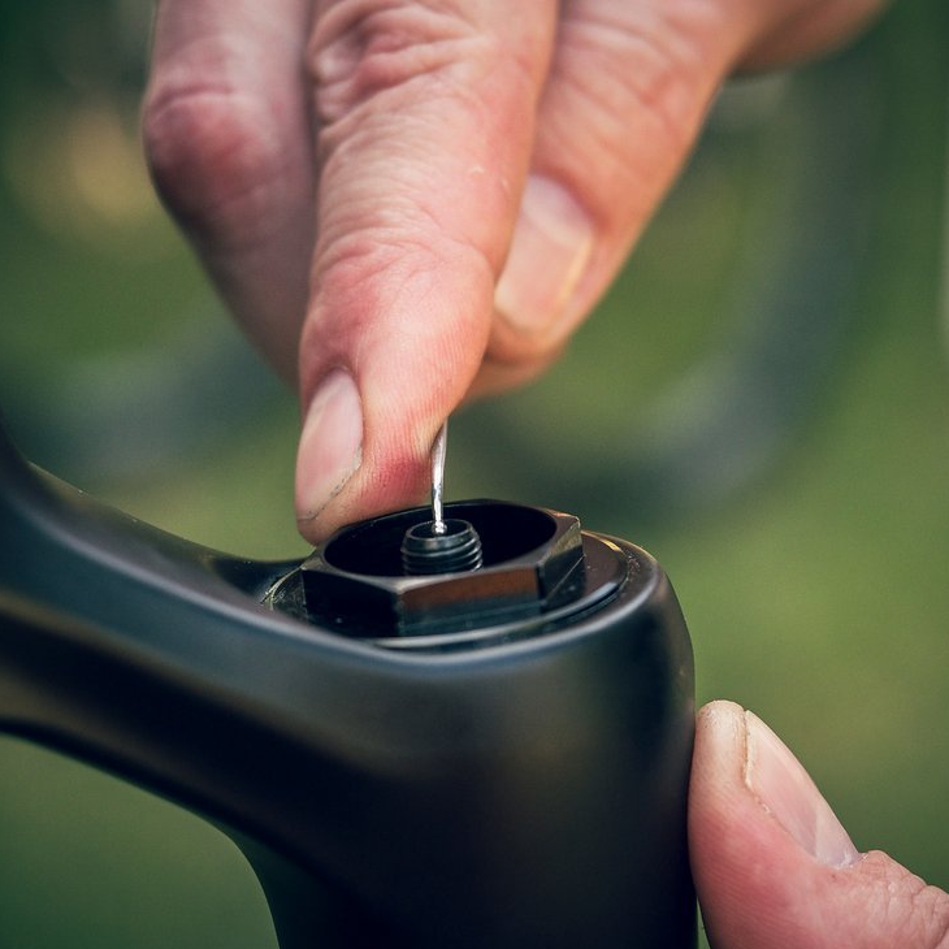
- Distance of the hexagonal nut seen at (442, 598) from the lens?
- It's 194 millimeters away.
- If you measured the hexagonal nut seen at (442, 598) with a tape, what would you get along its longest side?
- About 27 millimeters.
